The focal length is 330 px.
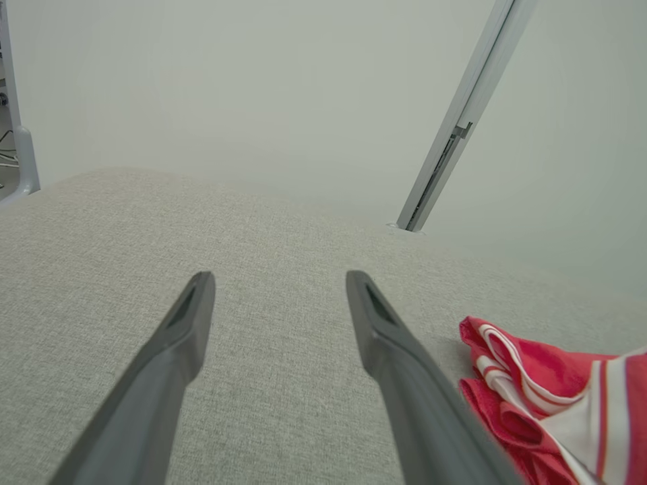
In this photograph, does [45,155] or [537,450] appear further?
[45,155]

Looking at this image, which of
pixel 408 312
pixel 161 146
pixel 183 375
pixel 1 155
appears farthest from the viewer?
pixel 1 155

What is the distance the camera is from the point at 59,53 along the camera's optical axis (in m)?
0.670

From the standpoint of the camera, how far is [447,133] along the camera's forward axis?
75.3 cm

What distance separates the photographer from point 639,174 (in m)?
0.781

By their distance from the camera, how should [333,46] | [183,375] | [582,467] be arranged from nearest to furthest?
[183,375]
[582,467]
[333,46]

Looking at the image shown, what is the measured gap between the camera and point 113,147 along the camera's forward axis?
0.774m

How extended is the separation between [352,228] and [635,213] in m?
0.801

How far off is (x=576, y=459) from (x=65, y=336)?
311 millimetres

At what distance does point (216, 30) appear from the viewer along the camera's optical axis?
2.153 feet

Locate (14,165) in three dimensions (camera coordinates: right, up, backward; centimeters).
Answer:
(-109.8, 28.0, -104.7)

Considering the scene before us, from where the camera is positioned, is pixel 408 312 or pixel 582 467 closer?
pixel 582 467

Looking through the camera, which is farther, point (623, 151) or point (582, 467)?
point (623, 151)

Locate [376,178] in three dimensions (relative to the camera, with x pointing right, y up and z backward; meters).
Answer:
(0.122, 0.150, -0.797)

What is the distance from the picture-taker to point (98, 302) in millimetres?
214

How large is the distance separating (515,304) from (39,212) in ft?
1.634

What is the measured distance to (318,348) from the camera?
0.233 meters

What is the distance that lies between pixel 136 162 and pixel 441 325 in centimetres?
79.8

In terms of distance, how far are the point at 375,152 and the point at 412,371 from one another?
2.438 feet

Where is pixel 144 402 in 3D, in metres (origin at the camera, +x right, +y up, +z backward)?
(-0.035, -0.032, -0.060)

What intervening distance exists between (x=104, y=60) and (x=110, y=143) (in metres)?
0.185

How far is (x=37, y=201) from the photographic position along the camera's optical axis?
316 millimetres

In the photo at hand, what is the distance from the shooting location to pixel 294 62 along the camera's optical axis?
68.6 cm
